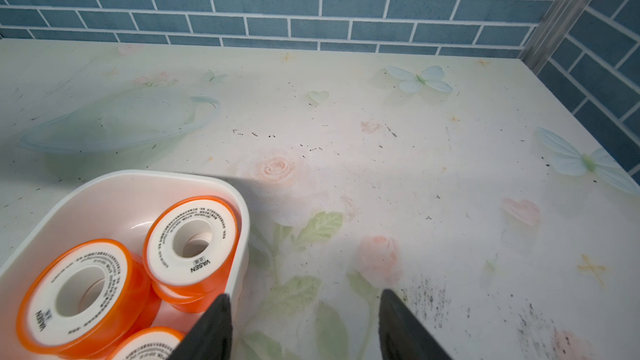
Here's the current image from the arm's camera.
how far the spool located at column 78, row 285 from gripper fingers
In centimetres, please.
approx 19.1 cm
how far the sealing tape located at column 191, row 240 from gripper fingers
In centimetres, please.
approx 15.0 cm
